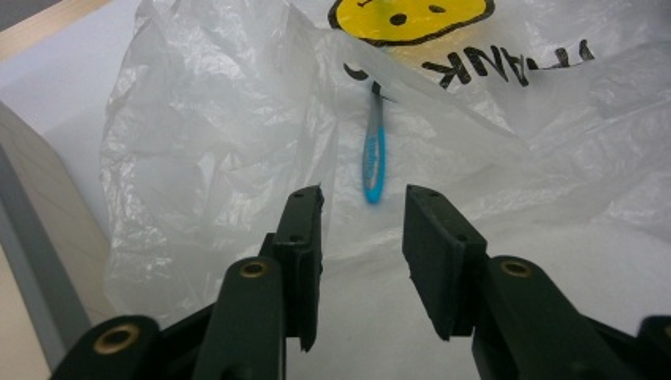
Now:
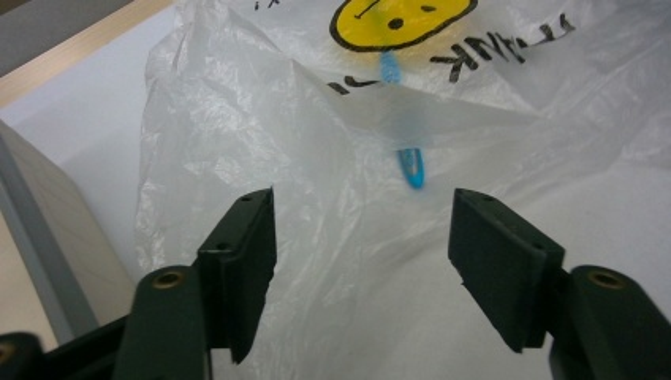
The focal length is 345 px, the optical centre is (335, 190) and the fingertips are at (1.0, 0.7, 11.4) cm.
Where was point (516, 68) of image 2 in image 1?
[514, 91]
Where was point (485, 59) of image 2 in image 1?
[479, 74]
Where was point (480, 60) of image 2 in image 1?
[474, 75]
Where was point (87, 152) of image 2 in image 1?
[72, 123]
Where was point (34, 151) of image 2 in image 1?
[15, 118]
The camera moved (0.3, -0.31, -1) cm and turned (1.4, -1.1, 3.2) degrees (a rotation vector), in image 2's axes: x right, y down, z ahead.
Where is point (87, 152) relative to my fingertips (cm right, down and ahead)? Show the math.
Match in image 1: (72, 123)
Lens distortion: small
Without the rotation = (72, 123) rotated by (-1.4, 1.1, -3.2) degrees = (80, 147)
Parallax in x = 80 − 87 = -7 px, too small to triangulate
Depth by eye ≈ 25.4 cm
Right of the camera = (x − centre x) × depth / focal length = (87 − 335) × 25.4 / 345 = -18.3 cm
Down from the camera = (y − centre y) × depth / focal length = (152 − 190) × 25.4 / 345 = -2.8 cm
Offset = (right, down, depth) − fingertips = (-18.3, -2.8, 25.4) − (1.0, 0.7, 11.4) = (-19.3, -3.5, 14.0) cm
Between the fingers? no
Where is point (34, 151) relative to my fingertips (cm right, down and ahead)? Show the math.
Match in image 1: (15, 118)
Lens distortion: small, but the shift is too small to rely on once the turn is undone
Depth by eye ≈ 21.0 cm
Right of the camera ≈ -18.6 cm
Down from the camera ≈ -2.4 cm
Offset = (right, down, depth) − fingertips = (-18.6, -2.4, 21.0) − (1.0, 0.7, 11.4) = (-19.6, -3.1, 9.6) cm
Between the fingers? no
